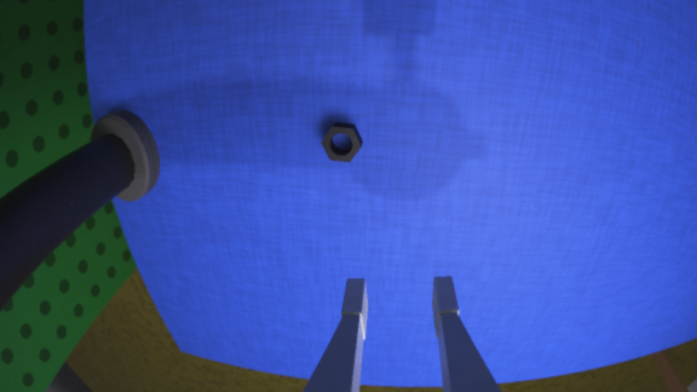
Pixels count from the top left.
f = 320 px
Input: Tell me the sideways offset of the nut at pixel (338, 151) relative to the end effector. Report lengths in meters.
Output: It comes to 0.044 m left.
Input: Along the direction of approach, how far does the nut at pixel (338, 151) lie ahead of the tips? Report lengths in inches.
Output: 5.2 in in the pointing direction.
